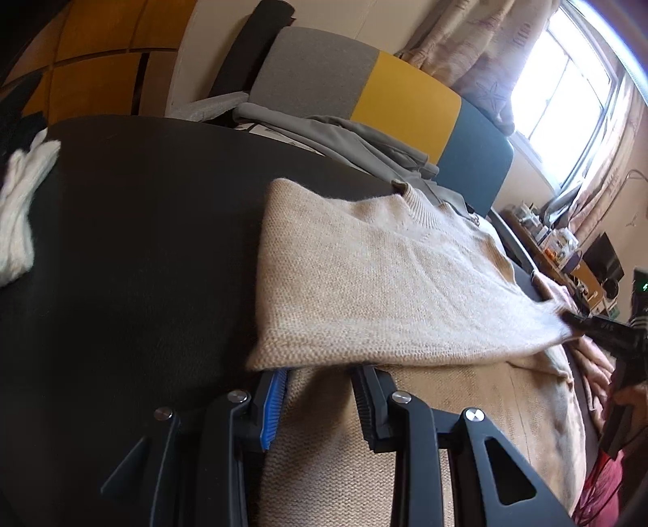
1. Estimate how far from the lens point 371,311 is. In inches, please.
5.5 in.
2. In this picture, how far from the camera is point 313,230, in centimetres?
17.3 cm.
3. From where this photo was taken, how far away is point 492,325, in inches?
7.5 in.
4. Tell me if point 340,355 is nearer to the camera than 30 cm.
Yes.
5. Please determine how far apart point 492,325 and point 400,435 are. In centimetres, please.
18.5 cm.
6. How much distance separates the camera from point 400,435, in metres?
0.064 m.
